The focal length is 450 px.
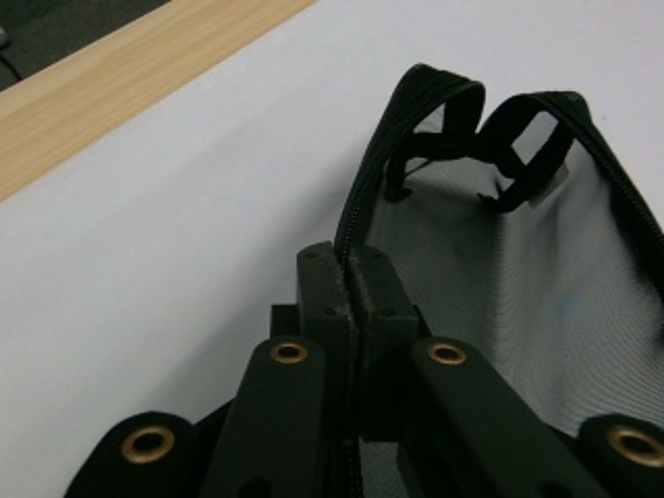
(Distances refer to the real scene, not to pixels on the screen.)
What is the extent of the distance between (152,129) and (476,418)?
0.219 m

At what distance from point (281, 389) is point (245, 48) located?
0.811ft

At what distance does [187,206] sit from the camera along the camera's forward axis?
20.6cm

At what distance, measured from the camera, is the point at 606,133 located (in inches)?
9.53

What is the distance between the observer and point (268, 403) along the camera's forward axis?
61mm

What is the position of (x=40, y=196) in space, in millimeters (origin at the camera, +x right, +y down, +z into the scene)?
(-139, -25, 204)

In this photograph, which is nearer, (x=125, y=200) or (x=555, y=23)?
(x=125, y=200)

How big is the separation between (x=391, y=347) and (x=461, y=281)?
127 millimetres

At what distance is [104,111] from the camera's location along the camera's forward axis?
0.260 meters

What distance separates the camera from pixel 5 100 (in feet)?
0.872

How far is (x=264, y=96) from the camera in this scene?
0.244 metres

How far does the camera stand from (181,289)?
0.608ft

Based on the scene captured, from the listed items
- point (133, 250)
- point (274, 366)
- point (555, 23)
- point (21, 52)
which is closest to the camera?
point (274, 366)

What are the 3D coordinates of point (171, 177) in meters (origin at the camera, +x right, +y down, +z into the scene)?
(-0.079, -0.035, 0.214)

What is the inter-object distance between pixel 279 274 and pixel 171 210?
0.200 ft

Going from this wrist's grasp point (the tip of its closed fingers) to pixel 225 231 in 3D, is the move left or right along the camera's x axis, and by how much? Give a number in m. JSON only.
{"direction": "left", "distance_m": 0.050}

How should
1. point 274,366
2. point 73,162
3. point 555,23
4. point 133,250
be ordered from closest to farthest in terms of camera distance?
point 274,366
point 133,250
point 73,162
point 555,23

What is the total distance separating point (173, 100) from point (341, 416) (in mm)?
211

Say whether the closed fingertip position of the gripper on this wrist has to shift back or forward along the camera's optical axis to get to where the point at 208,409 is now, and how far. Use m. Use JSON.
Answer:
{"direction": "forward", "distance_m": 0.049}

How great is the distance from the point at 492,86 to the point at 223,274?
0.183 metres

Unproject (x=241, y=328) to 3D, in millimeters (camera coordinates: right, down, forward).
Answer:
(-36, 32, 179)

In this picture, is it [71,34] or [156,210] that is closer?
[156,210]

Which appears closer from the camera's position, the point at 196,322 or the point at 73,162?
the point at 196,322

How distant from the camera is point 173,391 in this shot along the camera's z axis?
16.5 cm

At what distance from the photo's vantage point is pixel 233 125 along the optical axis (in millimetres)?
233

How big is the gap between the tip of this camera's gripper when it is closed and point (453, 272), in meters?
0.103

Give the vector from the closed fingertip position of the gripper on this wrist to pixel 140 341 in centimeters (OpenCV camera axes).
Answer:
(-7.7, 2.9, 5.9)
